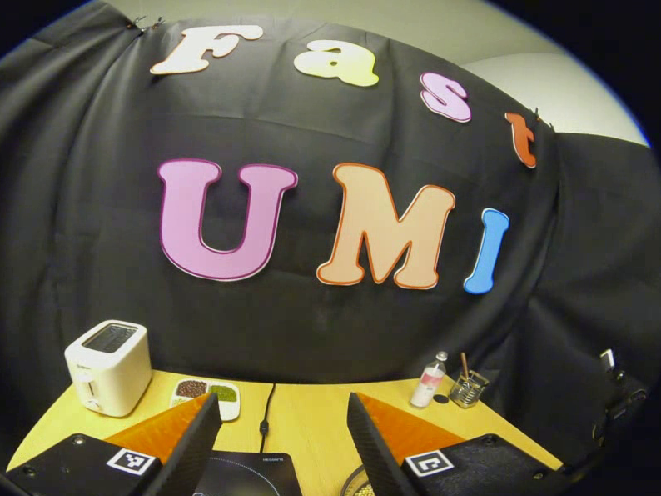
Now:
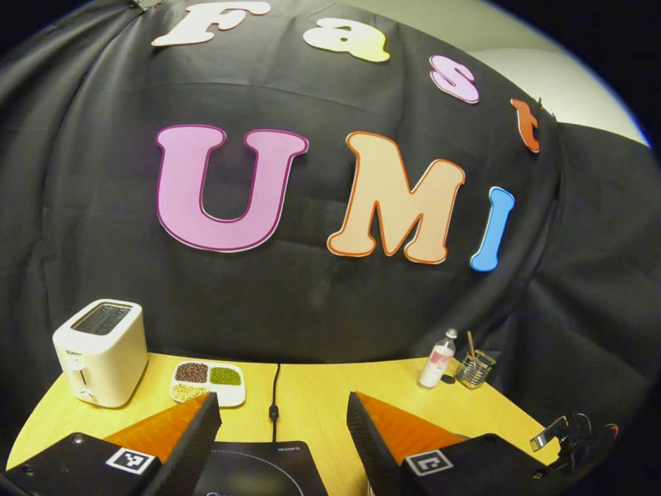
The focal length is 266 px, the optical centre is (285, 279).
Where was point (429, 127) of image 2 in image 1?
[419, 151]
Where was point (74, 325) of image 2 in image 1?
[84, 342]
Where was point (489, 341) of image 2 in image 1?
[488, 360]
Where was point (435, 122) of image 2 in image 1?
[425, 146]
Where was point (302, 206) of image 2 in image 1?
[294, 237]
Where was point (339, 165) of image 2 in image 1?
[328, 196]
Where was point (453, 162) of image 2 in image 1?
[443, 187]
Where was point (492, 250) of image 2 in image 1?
[486, 272]
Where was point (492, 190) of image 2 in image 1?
[485, 212]
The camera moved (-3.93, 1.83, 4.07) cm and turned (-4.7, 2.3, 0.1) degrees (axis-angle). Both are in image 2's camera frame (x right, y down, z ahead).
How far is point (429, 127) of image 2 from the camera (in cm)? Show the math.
In image 1: (419, 151)
Lens distortion: too large to triangulate
Estimated depth ≈ 48.4 cm
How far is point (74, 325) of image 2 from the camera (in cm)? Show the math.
In image 1: (84, 342)
Lens distortion: too large to triangulate
Estimated depth ≈ 34.1 cm
